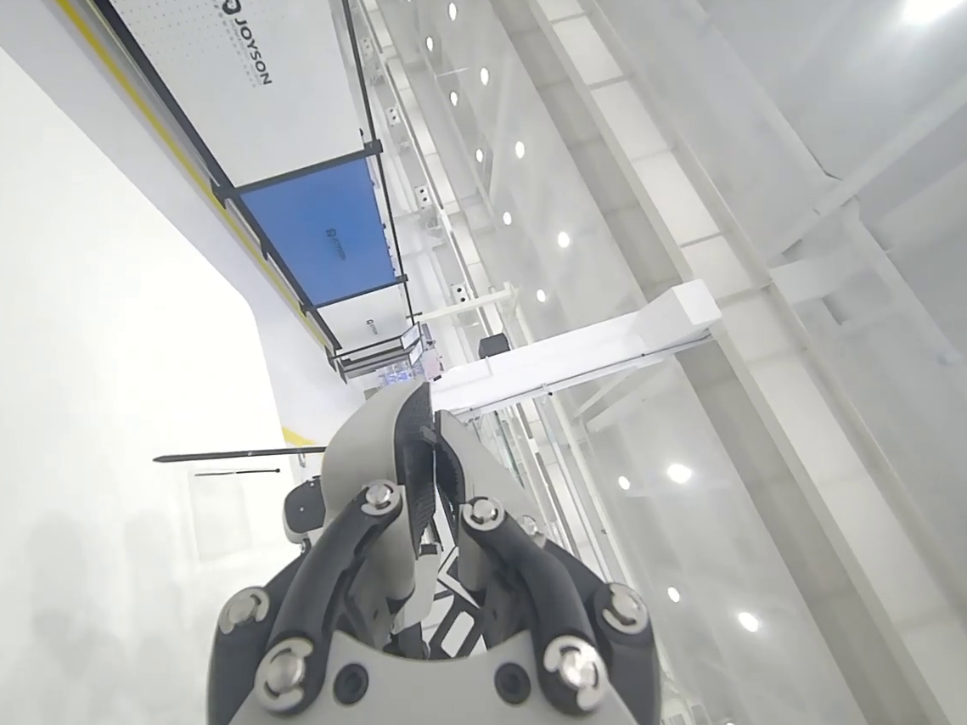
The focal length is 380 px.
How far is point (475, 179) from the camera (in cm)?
591.7
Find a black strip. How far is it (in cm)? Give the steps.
Position in the image: (372, 148)
Endpoints: (234, 194), (382, 145)
Size in the image = sqrt((382 - 234)**2 + (194 - 145)**2) = 156 px
Real size ~ 90.8 cm
Distance from the camera = focal length * real size / size in the image = 380 * 90.8 / 156 = 221.2 cm
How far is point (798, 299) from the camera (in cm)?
247.2
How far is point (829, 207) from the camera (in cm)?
210.0
